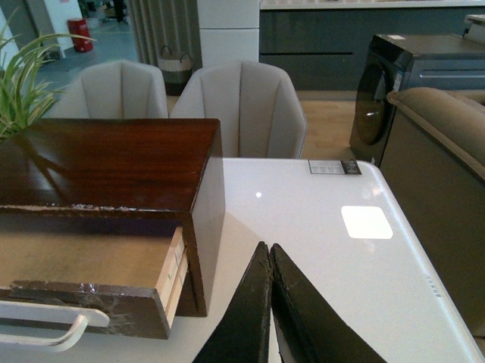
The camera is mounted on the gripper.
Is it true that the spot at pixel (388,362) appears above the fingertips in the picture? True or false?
False

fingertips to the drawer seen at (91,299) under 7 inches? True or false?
False

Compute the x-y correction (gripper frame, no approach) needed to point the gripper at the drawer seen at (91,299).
5.8 inches left, then 6.2 inches down

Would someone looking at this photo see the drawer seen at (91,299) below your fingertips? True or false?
True

